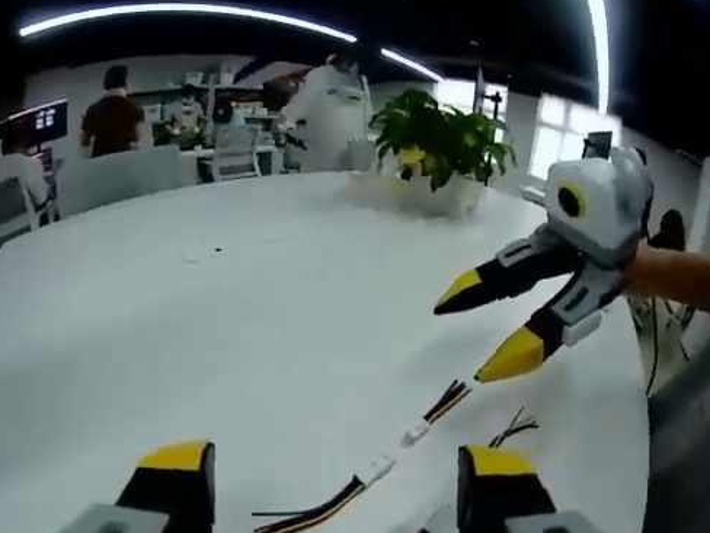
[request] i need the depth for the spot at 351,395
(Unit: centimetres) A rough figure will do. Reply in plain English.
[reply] The spot at 351,395 sits 21 cm from the camera.
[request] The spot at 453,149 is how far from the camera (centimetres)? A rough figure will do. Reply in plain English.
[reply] The range from the camera to the spot at 453,149 is 67 cm.
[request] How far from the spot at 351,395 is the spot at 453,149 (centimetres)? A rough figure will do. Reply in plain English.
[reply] The spot at 453,149 and the spot at 351,395 sit about 64 cm from each other.
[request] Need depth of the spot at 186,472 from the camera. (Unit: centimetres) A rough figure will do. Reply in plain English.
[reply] From where the picture was taken, the spot at 186,472 is about 7 cm away.
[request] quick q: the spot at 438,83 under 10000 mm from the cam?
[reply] Yes
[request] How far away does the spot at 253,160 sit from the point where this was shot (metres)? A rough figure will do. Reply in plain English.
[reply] The spot at 253,160 appears at a camera distance of 3.18 m.
